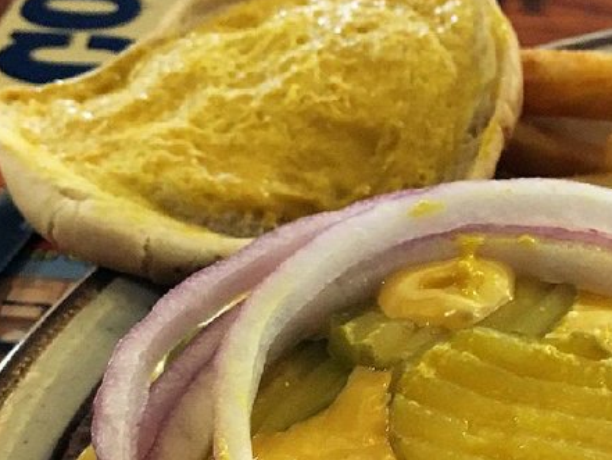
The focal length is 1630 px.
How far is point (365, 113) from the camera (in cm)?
25.2
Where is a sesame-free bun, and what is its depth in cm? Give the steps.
Location: (264, 114)
Edges: (10, 185), (516, 43)
Size in pixels = sqrt((516 - 10)^2 + (185 - 43)^2) = 526 px
Physical size: about 8.2 cm
Depth = focal length * physical size / size in pixels = 1630 * 8.2 / 526 = 25.4 cm
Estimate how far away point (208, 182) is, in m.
0.244
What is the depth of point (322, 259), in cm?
19.8
